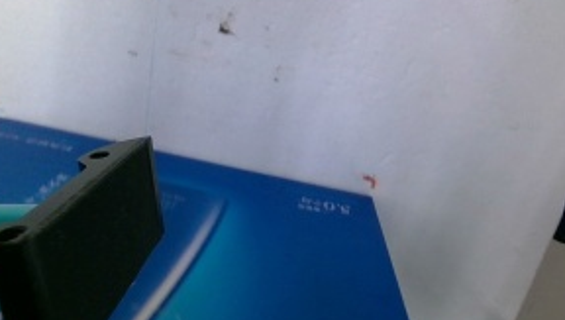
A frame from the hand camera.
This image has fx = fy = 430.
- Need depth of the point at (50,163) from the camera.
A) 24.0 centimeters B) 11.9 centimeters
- A
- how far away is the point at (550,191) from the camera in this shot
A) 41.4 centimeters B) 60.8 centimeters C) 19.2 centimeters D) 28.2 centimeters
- D
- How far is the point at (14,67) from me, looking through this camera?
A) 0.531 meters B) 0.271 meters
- B
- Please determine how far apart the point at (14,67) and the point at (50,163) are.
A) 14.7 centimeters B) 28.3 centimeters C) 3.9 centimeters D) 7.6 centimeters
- D
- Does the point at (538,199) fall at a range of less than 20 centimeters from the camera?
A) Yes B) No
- B
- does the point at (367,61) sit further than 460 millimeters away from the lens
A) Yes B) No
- B
